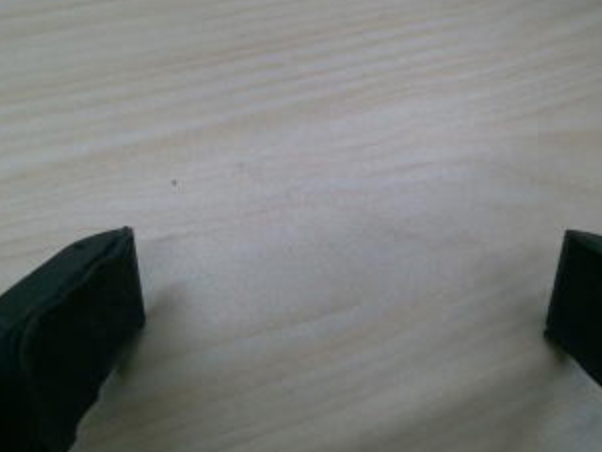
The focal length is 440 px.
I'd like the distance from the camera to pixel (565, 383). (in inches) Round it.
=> 4in.
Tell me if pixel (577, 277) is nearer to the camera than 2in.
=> Nope.
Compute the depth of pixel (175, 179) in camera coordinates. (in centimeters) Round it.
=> I'd say 12cm.
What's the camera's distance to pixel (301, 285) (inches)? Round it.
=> About 4in.
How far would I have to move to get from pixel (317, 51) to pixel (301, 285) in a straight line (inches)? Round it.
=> Close to 3in.
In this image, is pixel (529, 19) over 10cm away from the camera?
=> Yep.
